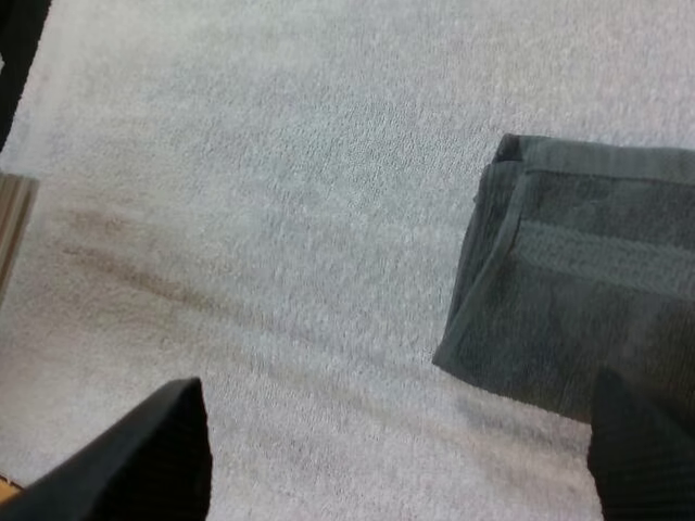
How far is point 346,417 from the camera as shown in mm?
427

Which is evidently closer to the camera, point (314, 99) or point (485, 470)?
point (485, 470)

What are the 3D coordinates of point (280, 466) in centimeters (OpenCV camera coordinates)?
(-5.0, 13.0, 44.2)

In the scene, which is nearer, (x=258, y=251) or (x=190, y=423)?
(x=190, y=423)

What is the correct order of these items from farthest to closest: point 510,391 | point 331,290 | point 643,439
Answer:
point 331,290
point 510,391
point 643,439

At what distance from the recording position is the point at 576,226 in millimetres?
382

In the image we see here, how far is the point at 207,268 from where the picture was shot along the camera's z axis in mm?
514

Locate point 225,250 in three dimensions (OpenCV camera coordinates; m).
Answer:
(-0.100, -0.016, 0.510)

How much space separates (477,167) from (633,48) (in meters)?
0.11

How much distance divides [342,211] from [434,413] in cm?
15.6

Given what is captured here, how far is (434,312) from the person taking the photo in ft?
1.36

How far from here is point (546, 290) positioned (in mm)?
380

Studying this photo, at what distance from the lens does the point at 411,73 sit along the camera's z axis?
466 millimetres

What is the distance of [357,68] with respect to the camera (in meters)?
0.49

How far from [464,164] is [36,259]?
0.41 meters

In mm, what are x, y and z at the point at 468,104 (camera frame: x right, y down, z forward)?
(74, -110, 438)

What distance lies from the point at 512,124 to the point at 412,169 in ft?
0.23

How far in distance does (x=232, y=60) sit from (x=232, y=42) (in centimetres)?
1.6

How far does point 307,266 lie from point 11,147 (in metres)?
0.39

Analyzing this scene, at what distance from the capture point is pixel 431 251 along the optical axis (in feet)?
1.40

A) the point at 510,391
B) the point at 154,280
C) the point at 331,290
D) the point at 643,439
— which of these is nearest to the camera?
the point at 643,439

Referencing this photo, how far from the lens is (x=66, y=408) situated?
552 millimetres

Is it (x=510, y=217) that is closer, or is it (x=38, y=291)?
(x=510, y=217)
